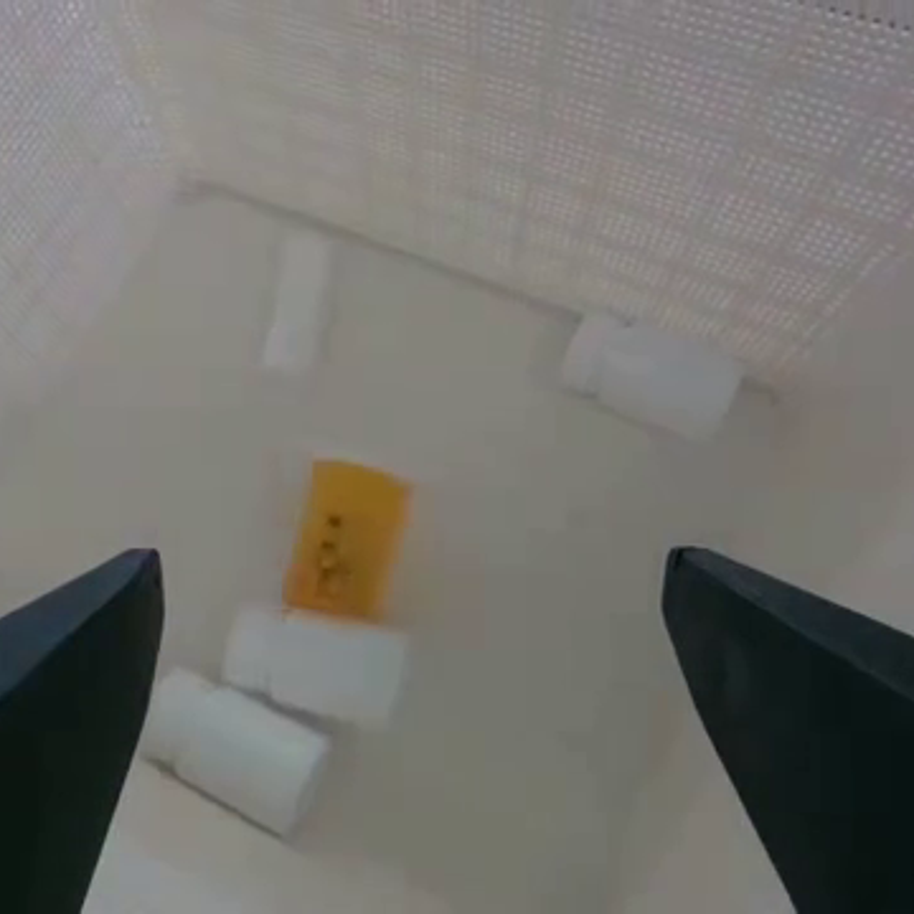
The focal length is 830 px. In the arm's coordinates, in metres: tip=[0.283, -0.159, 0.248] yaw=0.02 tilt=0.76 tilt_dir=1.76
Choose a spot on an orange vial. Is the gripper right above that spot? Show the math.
Orange vial: pixel (344, 539)
Going straight down, the gripper lands at: (486, 730)
Gap right in the picture ≈ -0.057 m
Gap up in the picture ≈ 0.080 m
Picture right, in the arm's axes = (cos(yaw), sin(yaw)) = (cos(0.02), sin(0.02)) = (1.000, 0.020)
Picture up, in the arm's axes = (-sin(yaw), cos(yaw)) = (-0.020, 1.000)
Move = gap right × picture right + gap up × picture up = -0.057 × (1.000, 0.020) + 0.080 × (-0.020, 1.000) = (-0.059, 0.079) m
New position = tip + move = (0.283, -0.159) + (-0.059, 0.079) = (0.224, -0.080) m
Length of the move = √((-0.059)² + 0.079²) = 0.099 m
Lined up (within 0.02 m)? 0.099 ≥ 0.02, so no
